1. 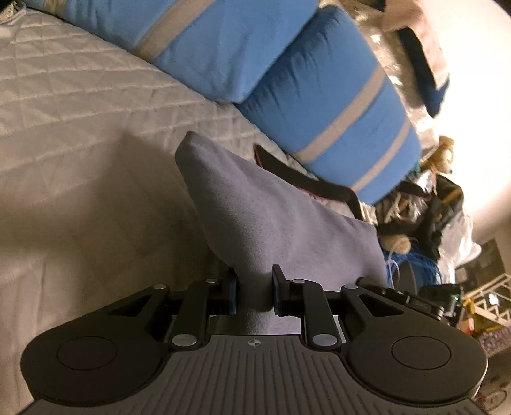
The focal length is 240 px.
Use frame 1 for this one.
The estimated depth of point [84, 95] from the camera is 20.0 cm.
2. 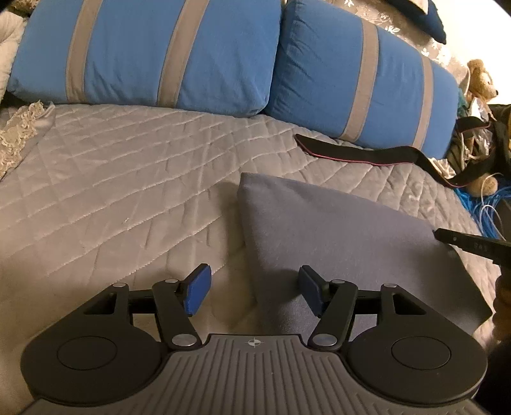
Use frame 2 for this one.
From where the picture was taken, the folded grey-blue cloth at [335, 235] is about 19.7 cm away.
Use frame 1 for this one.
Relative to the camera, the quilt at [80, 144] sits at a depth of 18.1 cm.
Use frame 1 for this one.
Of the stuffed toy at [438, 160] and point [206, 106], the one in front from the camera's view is point [206, 106].
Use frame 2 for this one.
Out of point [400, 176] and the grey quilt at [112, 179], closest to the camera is the grey quilt at [112, 179].
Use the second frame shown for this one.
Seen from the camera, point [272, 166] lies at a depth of 32.6 cm.
